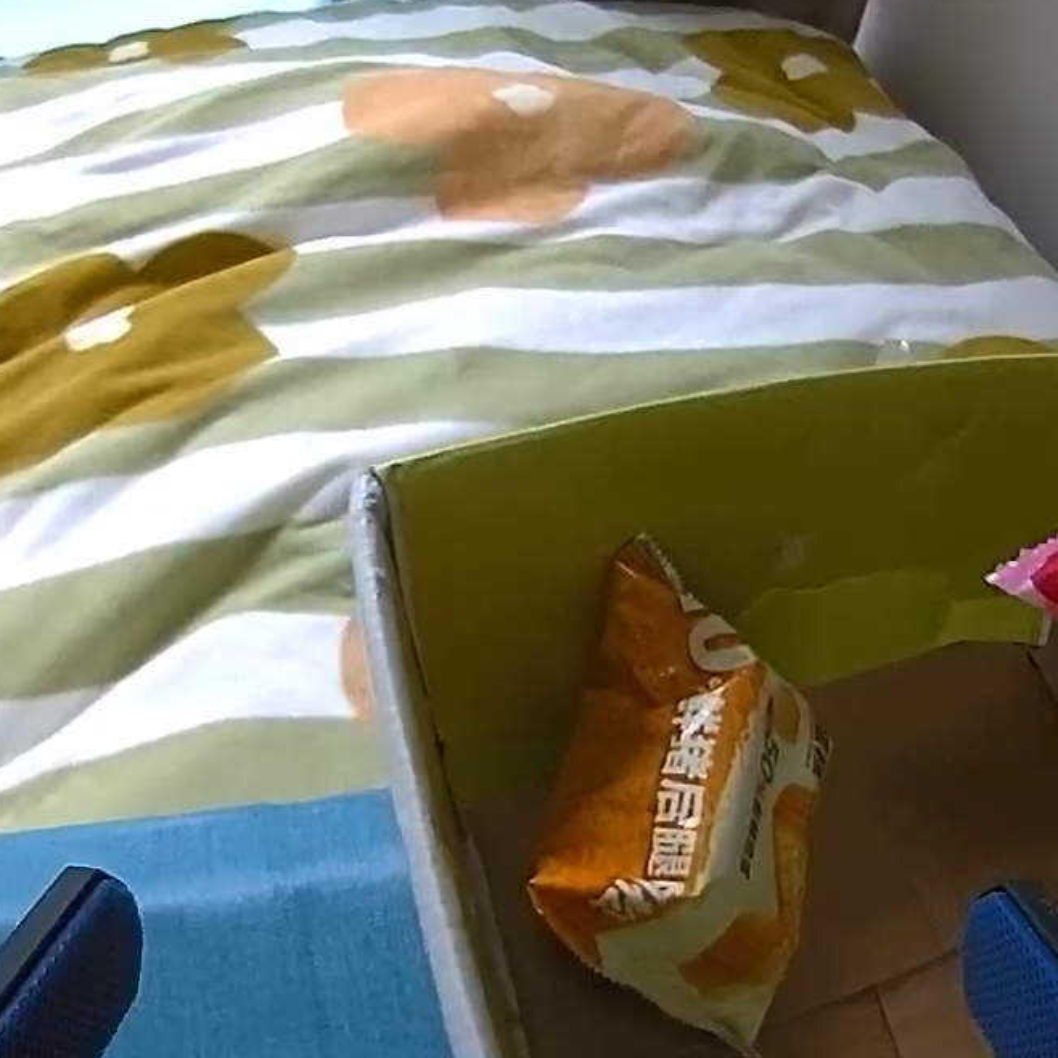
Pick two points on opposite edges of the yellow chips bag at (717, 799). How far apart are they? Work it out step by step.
Actual span: about 6.4 cm
Opposite edges: (563, 760), (809, 823)
Apparent span = sqrt((809 - 563)^2 + (823 - 760)^2) = 254 px
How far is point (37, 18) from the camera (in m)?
0.926
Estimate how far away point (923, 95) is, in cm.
100.8
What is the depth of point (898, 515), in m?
0.279
